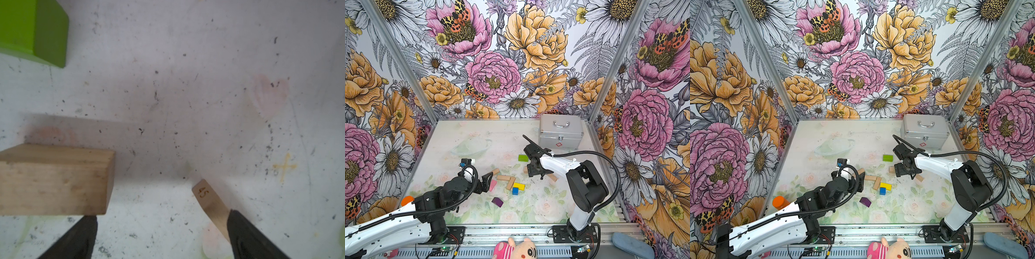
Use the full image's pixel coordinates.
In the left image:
the plain tan chunk at (47, 180) left or right of hand	left
gripper line to the plain tan chunk at (47, 180), vertical (wrist cam)	up 1 inch
